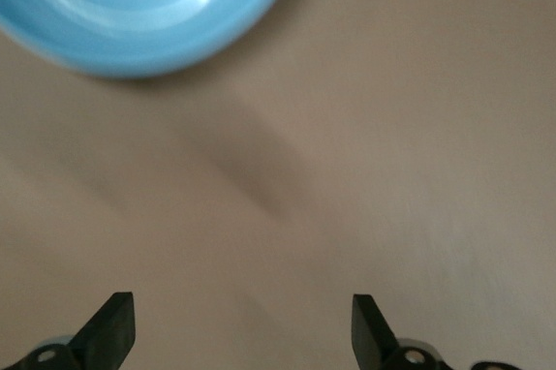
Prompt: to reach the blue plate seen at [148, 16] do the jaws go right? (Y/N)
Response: N

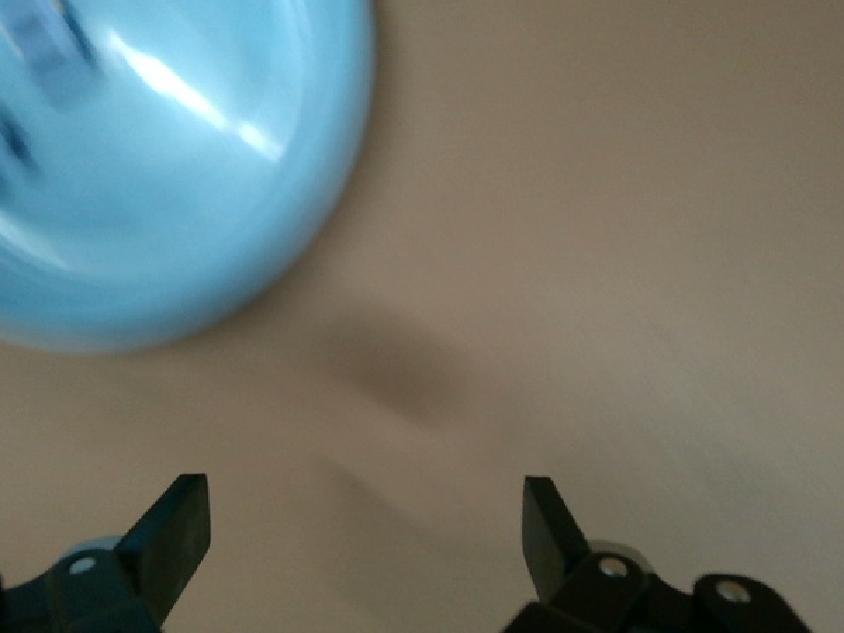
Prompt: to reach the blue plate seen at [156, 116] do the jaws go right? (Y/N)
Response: N

